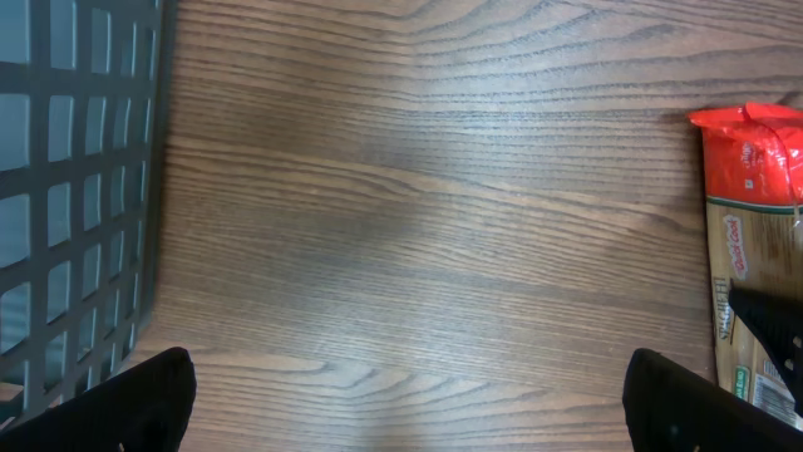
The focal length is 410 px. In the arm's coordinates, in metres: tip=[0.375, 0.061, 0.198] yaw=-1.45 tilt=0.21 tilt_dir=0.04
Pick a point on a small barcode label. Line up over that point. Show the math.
Small barcode label: at (773, 399)
Spot straight below the gripper: (397, 204)
Offset right in the image ≈ 0.259 m
Offset up in the image ≈ -0.122 m
Image right, in the arm's axes = (cos(yaw), sin(yaw)) = (cos(-1.45), sin(-1.45)) = (0.121, -0.993)
Image up, in the arm's axes = (-sin(yaw), cos(yaw)) = (0.993, 0.121)
Move = offset right × image right + offset up × image up = 0.259 × (0.121, -0.993) + (-0.122) × (0.993, 0.121) = (-0.090, -0.272) m
New position = tip + move = (0.375, 0.061) + (-0.090, -0.272) = (0.285, -0.211) m
Distance to move = √((-0.090)² + (-0.272)²) = 0.287 m
Already lined up (within 0.02 m)? 0.287 ≥ 0.02, so no
